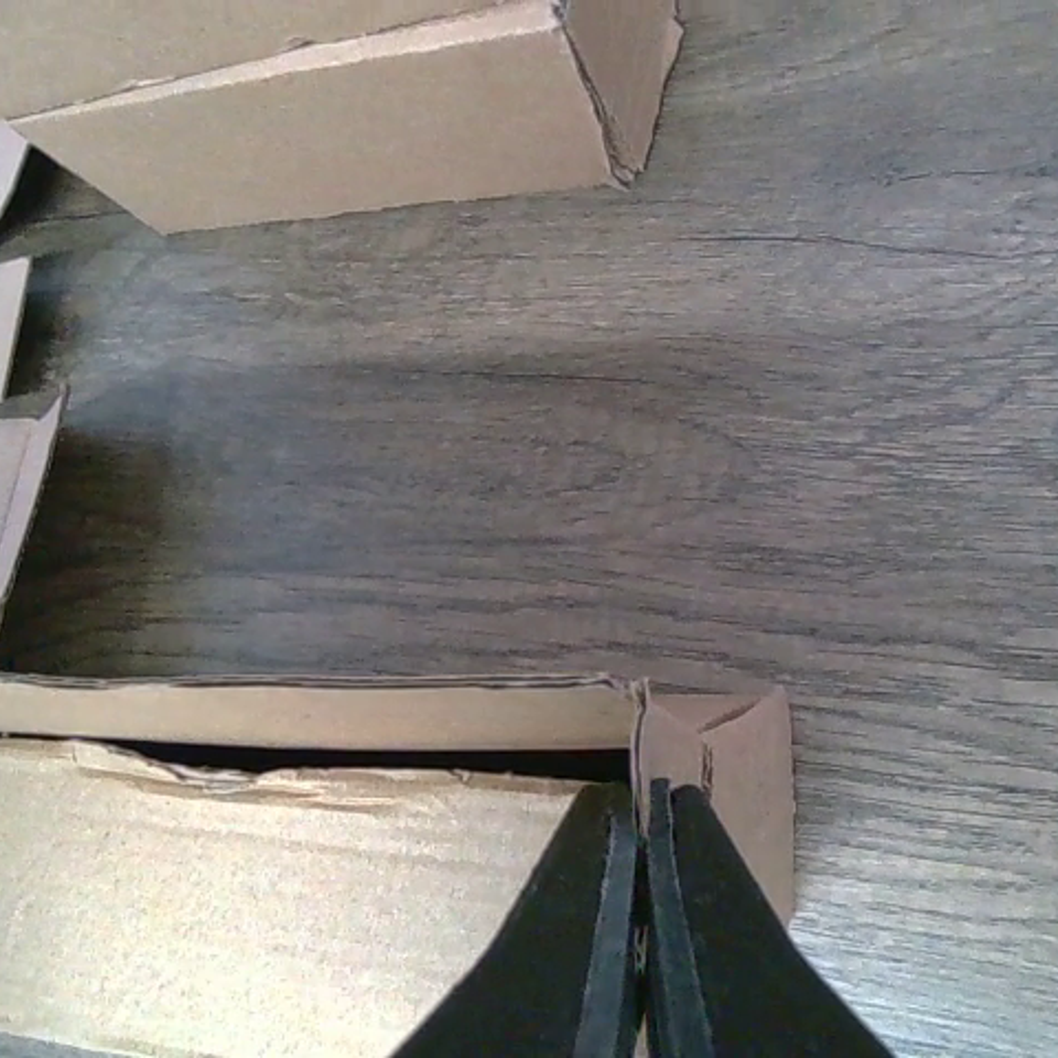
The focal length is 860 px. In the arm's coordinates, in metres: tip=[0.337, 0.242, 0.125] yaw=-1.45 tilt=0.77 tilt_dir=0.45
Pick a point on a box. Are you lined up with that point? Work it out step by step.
Box: at (126, 902)
Going straight down, the gripper lands at: (638, 839)
Gap right in the picture ≈ -0.092 m
Gap up in the picture ≈ -0.014 m
Picture right, in the arm's axes = (cos(yaw), sin(yaw)) = (cos(-1.45), sin(-1.45)) = (0.121, -0.993)
Picture up, in the arm's axes = (-sin(yaw), cos(yaw)) = (0.993, 0.121)
Move = gap right × picture right + gap up × picture up = -0.092 × (0.121, -0.993) + (-0.014) × (0.993, 0.121) = (-0.025, 0.090) m
Goal = tip + move = (0.337, 0.242) + (-0.025, 0.090) = (0.312, 0.332) m
Distance to move = √((-0.025)² + 0.090²) = 0.093 m
Lined up (within 0.02 m)? 0.093 ≥ 0.02, so no
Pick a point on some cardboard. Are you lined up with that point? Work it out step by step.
Cardboard: at (523, 98)
Going straight down, the gripper lands at: (638, 839)
Gap right in the picture ≈ -0.055 m
Gap up in the picture ≈ 0.179 m
Picture right, in the arm's axes = (cos(yaw), sin(yaw)) = (cos(-1.45), sin(-1.45)) = (0.121, -0.993)
Picture up, in the arm's axes = (-sin(yaw), cos(yaw)) = (0.993, 0.121)
Move = gap right × picture right + gap up × picture up = -0.055 × (0.121, -0.993) + 0.179 × (0.993, 0.121) = (0.171, 0.076) m
Goal = tip + move = (0.337, 0.242) + (0.171, 0.076) = (0.508, 0.318) m
Distance to move = √(0.171² + 0.076²) = 0.187 m
Lined up (within 0.02 m)? 0.187 ≥ 0.02, so no
